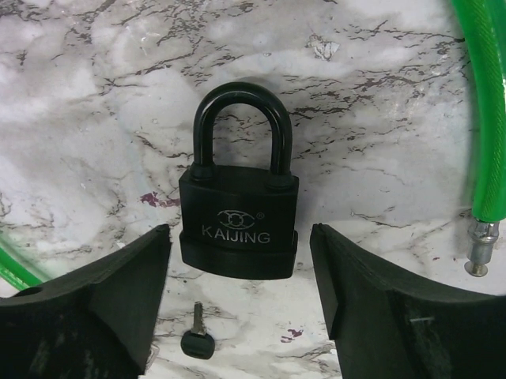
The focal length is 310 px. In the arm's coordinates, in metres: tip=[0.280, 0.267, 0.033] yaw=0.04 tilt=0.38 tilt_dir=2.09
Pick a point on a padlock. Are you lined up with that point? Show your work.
Padlock: pixel (239, 234)
Spot straight below the gripper: (243, 232)
Gap right in the picture ≈ 0.001 m
Gap up in the picture ≈ 0.006 m
Picture right, in the arm's axes = (cos(yaw), sin(yaw)) = (cos(0.04), sin(0.04)) = (0.999, 0.040)
Picture up, in the arm's axes = (-sin(yaw), cos(yaw)) = (-0.040, 0.999)
Move = gap right · picture right + gap up · picture up = 0.001 · (0.999, 0.040) + 0.006 · (-0.040, 0.999) = (0.001, 0.006) m
New position = tip + move = (0.280, 0.267) + (0.001, 0.006) = (0.281, 0.273) m
Length of the move = √(0.001² + 0.006²) = 0.006 m
Lined up (within 0.02 m)? 0.006 < 0.02, so yes
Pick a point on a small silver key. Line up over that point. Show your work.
Small silver key: pixel (198, 343)
Spot straight below the gripper: (243, 232)
Gap right in the picture ≈ -0.043 m
Gap up in the picture ≈ -0.124 m
Picture right, in the arm's axes = (cos(yaw), sin(yaw)) = (cos(0.04), sin(0.04)) = (0.999, 0.040)
Picture up, in the arm's axes = (-sin(yaw), cos(yaw)) = (-0.040, 0.999)
Move = gap right · picture right + gap up · picture up = -0.043 · (0.999, 0.040) + (-0.124) · (-0.040, 0.999) = (-0.038, -0.126) m
New position = tip + move = (0.280, 0.267) + (-0.038, -0.126) = (0.242, 0.141) m
Length of the move = √((-0.038)² + (-0.126)²) = 0.132 m
Lined up to begin with (within 0.02 m)? 0.132 ≥ 0.02, so no
